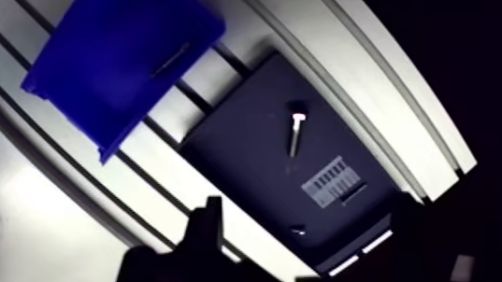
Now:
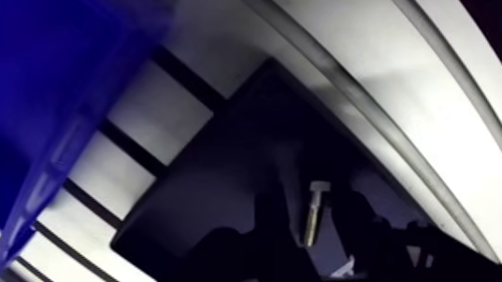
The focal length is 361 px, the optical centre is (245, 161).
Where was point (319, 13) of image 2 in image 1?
[303, 28]
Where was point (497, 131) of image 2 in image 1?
[411, 99]
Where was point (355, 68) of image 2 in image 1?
[320, 58]
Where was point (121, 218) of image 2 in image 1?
[179, 140]
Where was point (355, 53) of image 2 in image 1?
[321, 50]
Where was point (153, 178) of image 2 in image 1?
[204, 115]
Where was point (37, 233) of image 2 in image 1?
[114, 155]
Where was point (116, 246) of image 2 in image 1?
[182, 150]
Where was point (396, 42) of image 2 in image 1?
[344, 45]
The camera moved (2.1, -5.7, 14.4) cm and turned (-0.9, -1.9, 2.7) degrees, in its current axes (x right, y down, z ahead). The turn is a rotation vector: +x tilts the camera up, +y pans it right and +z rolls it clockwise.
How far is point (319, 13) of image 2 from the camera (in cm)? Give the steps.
In image 1: (303, 28)
Lens distortion: too large to triangulate
Depth ≈ 15.1 cm
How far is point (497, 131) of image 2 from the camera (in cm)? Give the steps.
In image 1: (411, 99)
Lens distortion: too large to triangulate
Depth ≈ 17.5 cm
